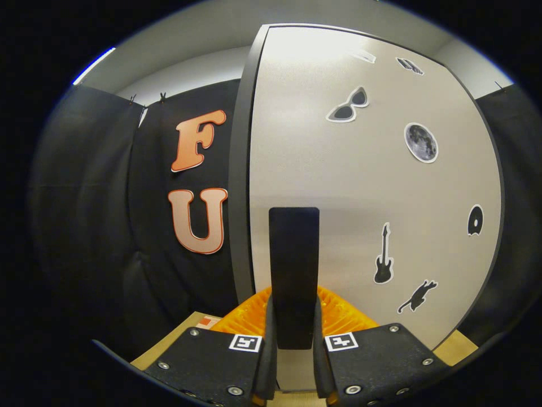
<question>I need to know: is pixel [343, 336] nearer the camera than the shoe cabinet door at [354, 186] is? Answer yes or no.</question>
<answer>yes</answer>
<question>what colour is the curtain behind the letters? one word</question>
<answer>black</answer>
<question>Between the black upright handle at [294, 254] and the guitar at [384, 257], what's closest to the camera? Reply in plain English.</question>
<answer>Comparing how far the black upright handle at [294, 254] and the guitar at [384, 257] are from the camera, the nearer is the black upright handle.</answer>
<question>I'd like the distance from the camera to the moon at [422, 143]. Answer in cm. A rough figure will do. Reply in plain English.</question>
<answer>The z-distance from the camera to the moon at [422, 143] is 12 cm.</answer>
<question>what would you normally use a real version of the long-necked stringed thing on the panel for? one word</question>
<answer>music</answer>
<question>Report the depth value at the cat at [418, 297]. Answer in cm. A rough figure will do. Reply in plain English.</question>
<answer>The cat at [418, 297] is at a depth of 12 cm.</answer>
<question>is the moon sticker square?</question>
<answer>no, it's round</answer>
